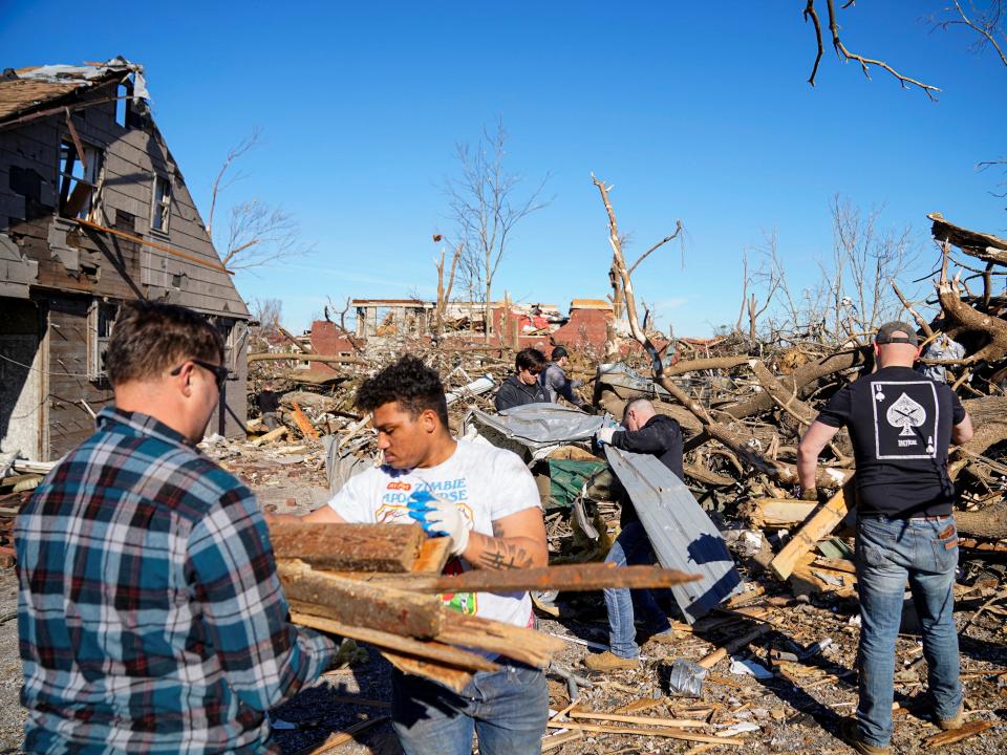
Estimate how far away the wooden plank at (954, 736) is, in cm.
383.3
